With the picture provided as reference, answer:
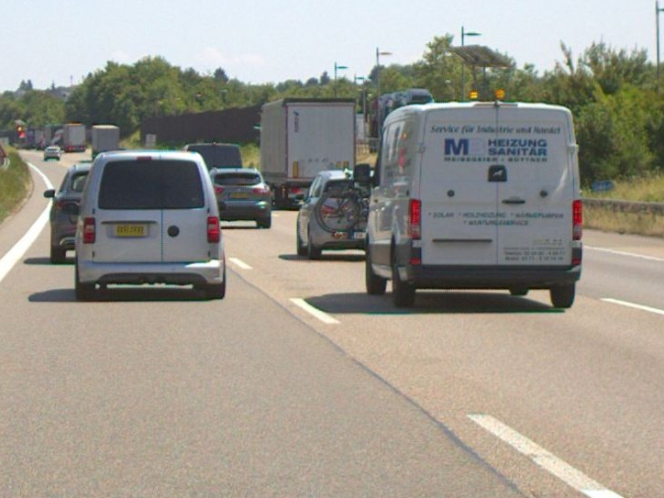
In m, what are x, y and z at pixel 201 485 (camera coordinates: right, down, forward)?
(-0.63, 1.14, 15.30)

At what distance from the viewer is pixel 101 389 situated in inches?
857

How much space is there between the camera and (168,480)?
15.6 metres

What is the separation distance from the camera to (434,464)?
16571 mm

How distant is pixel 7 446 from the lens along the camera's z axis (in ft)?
57.1

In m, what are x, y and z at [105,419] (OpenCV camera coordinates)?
(-1.39, 1.03, 19.16)

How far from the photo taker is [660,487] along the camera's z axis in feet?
50.7

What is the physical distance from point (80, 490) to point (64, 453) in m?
1.90

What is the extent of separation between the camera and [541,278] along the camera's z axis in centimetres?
3338

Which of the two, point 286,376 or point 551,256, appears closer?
point 286,376

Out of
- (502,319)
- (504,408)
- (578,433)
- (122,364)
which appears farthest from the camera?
(502,319)

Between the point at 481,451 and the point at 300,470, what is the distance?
1.62 meters

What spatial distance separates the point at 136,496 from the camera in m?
14.7

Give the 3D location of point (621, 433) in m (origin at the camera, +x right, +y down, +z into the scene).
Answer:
(1.70, 1.08, 18.66)

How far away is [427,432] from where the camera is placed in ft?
60.9

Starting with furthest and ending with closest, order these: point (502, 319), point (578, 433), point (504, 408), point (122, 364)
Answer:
point (502, 319) > point (122, 364) > point (504, 408) > point (578, 433)

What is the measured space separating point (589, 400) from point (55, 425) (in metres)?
4.14

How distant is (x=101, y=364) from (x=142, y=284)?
1107cm

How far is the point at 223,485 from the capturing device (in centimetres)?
1528

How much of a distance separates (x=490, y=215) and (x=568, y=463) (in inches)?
660

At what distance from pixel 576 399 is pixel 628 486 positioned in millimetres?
5819

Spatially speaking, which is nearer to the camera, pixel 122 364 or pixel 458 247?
pixel 122 364

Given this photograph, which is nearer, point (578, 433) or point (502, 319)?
point (578, 433)
